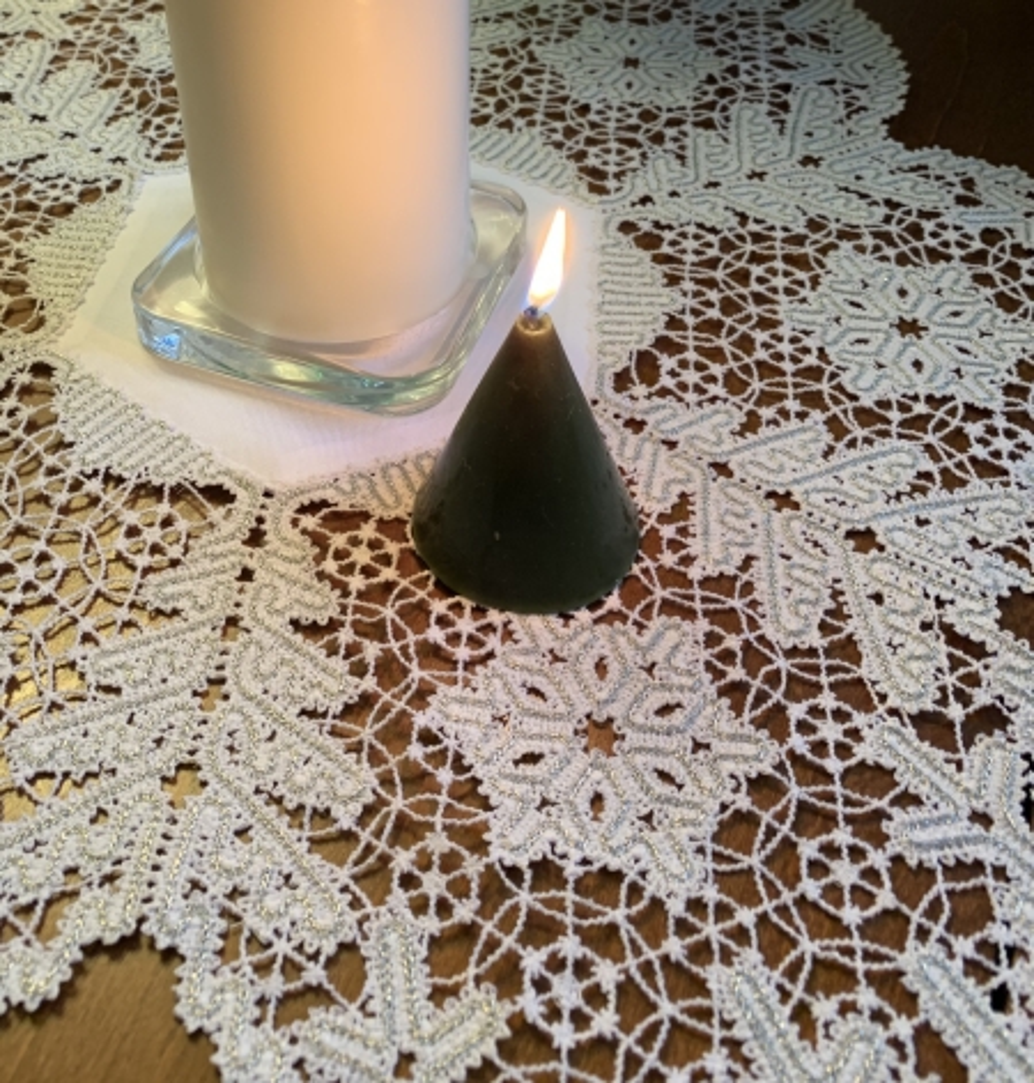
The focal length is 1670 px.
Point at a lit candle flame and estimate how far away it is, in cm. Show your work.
Location: (550, 265)
Edges: (538, 311), (564, 210)
Span in the image = √((564 - 538)² + (311 - 210)²) = 104 px
True span ≈ 2.3 cm
Distance from the camera = focal length × true span / span in the image = 1670 × 2.3 / 104 = 36.9 cm
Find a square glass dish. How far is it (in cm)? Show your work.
Location: (336, 366)
Edges: (143, 343), (492, 306)
Span in the image = √((492 - 143)² + (343 - 306)²) = 351 px
True span ≈ 9.0 cm
Distance from the camera = focal length × true span / span in the image = 1670 × 9.0 / 351 = 42.8 cm
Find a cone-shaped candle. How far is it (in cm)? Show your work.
Location: (527, 479)
Edges: (522, 612), (559, 212)
Span in the image = √((559 - 522)² + (612 - 212)²) = 402 px
True span ≈ 9.0 cm
Distance from the camera = focal length × true span / span in the image = 1670 × 9.0 / 402 = 37.4 cm
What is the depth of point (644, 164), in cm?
52.2
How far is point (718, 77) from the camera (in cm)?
57.1
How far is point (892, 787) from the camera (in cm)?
35.2
